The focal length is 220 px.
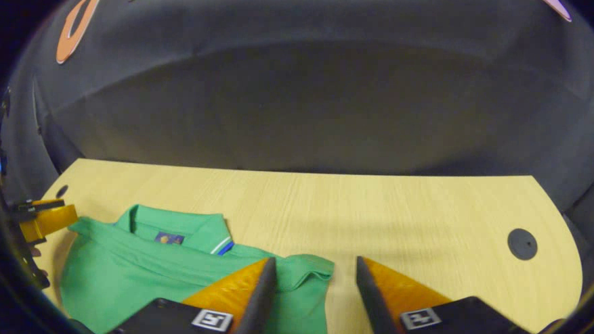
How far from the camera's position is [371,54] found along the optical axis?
0.177 m

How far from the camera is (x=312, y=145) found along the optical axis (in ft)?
0.880

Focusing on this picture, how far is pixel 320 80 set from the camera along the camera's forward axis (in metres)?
0.208

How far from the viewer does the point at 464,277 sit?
0.428ft

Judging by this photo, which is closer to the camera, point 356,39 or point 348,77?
point 356,39

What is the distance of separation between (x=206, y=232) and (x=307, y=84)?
20.5 cm

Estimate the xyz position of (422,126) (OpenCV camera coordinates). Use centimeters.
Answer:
(14.7, -5.4, 22.1)

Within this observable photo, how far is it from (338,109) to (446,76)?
0.429 feet

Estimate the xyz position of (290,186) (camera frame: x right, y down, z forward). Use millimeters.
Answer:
(-8, 29, 274)

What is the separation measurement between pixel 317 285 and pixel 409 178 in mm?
197

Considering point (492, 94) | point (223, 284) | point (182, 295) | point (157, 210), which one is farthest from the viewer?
point (157, 210)

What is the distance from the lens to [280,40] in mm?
183

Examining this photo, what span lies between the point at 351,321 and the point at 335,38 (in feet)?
0.922

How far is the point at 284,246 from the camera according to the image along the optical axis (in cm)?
19.8

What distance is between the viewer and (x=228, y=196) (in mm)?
267

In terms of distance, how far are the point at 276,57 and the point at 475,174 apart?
0.333 metres

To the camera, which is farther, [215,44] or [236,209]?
[236,209]

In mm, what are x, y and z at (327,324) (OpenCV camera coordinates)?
(20, 139, 125)

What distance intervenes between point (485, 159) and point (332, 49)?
276 mm

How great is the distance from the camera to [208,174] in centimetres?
31.2

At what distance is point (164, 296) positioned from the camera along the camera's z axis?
5.20 inches

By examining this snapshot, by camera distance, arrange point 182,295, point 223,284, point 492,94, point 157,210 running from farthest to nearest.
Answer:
point 157,210, point 492,94, point 182,295, point 223,284

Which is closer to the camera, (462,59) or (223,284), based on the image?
(223,284)
